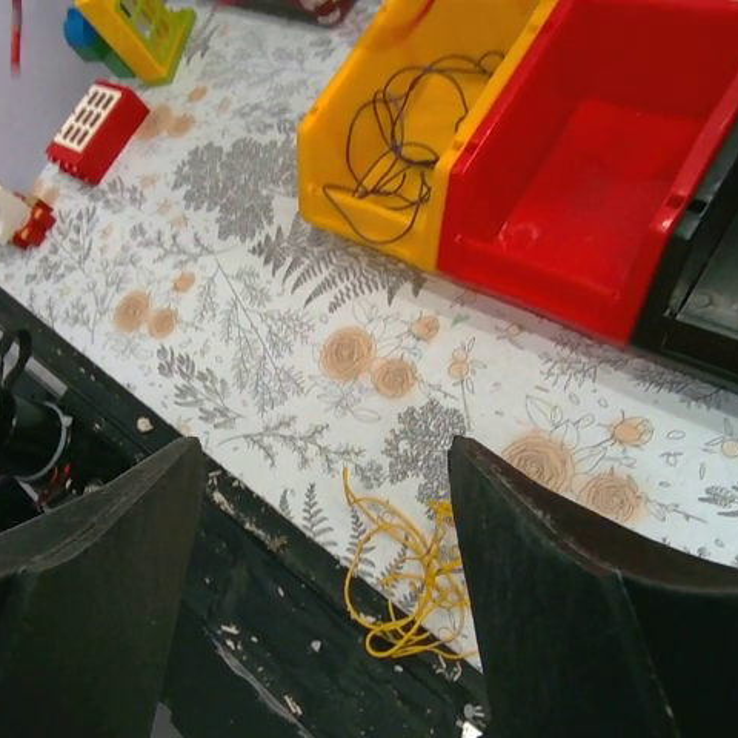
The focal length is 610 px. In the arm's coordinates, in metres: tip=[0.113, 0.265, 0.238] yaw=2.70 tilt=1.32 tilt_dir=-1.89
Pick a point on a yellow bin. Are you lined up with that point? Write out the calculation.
Yellow bin: pixel (385, 131)
Going straight down, the gripper lands at: (497, 562)
Gap right in the image ≈ -0.044 m
Gap up in the image ≈ 0.311 m
Image right, in the arm's axes = (cos(yaw), sin(yaw)) = (cos(2.70), sin(2.70)) = (-0.904, 0.427)
Image up, in the arm's axes = (-sin(yaw), cos(yaw)) = (-0.427, -0.904)
Move = gap right × image right + gap up × image up = -0.044 × (-0.904, 0.427) + 0.311 × (-0.427, -0.904) = (-0.093, -0.300) m
Target = tip + move = (0.113, 0.265) + (-0.093, -0.300) = (0.020, -0.035) m
Distance to move = √((-0.093)² + (-0.300)²) = 0.314 m
Lined up (within 0.02 m)? 0.314 ≥ 0.02, so no
